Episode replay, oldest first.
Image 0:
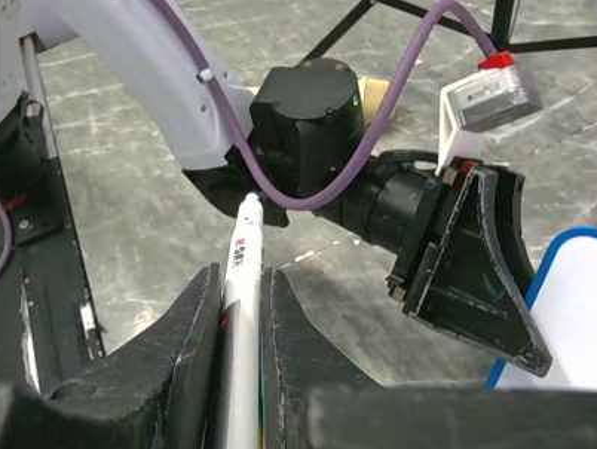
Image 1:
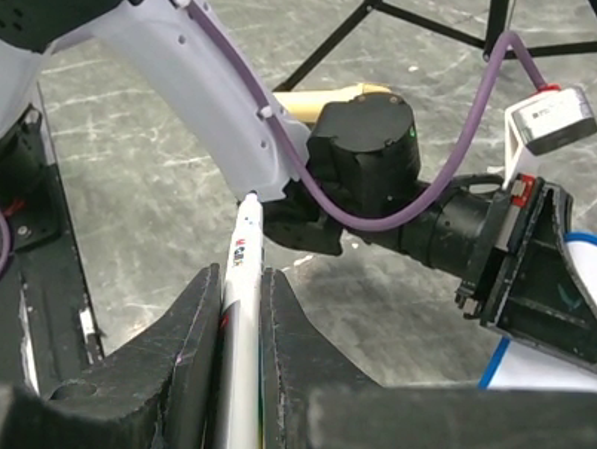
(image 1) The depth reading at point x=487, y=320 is 37.6 centimetres.
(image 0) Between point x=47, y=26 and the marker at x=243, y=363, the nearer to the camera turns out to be the marker at x=243, y=363.
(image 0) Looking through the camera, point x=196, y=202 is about 61.6 centimetres away.
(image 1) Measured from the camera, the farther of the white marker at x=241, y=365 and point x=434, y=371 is point x=434, y=371.
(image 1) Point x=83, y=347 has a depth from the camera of 53.7 centimetres.
